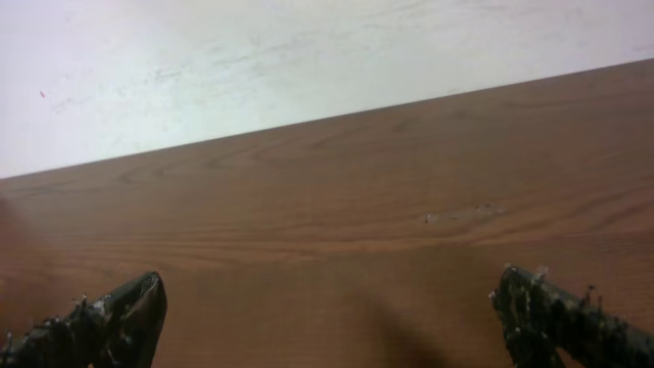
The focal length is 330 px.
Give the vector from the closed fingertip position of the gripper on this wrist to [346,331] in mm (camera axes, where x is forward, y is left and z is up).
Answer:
(170, -19, -84)

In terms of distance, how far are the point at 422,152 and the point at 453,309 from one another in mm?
235

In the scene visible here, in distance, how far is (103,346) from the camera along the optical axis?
70mm

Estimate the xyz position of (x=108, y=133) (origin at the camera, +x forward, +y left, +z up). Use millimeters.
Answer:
(710, 464, 106)

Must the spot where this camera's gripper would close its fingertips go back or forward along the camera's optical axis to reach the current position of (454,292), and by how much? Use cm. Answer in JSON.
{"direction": "forward", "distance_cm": 17.3}

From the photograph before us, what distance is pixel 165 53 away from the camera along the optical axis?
593 millimetres

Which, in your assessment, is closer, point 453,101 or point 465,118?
point 465,118

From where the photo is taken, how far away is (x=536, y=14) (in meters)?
0.485

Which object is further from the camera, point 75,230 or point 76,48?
point 76,48

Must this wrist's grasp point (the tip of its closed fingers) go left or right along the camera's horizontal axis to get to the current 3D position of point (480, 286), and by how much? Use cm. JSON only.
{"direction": "right", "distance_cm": 12.7}

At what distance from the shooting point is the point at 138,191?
0.570 m

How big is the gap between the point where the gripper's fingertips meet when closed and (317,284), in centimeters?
22.4

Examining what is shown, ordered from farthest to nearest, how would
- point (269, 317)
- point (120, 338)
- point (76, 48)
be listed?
point (76, 48)
point (269, 317)
point (120, 338)

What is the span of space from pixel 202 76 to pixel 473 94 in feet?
1.560

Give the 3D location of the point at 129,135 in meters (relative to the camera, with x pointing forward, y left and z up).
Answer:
(0.705, 0.417, 0.101)

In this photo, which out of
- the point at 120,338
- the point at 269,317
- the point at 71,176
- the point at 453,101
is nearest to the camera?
the point at 120,338

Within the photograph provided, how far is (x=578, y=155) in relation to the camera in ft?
1.183

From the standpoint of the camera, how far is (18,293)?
0.418 meters

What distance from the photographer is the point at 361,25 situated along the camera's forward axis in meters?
0.522

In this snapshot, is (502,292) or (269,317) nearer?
(502,292)

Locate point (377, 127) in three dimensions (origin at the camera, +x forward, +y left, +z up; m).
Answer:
(0.535, -0.086, 0.089)

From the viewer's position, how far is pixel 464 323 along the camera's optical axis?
0.246 metres

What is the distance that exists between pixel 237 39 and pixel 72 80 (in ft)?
1.204

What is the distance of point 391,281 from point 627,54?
528mm

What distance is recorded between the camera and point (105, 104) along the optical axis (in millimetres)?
671

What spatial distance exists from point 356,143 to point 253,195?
0.567 ft

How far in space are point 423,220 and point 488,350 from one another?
0.139 m
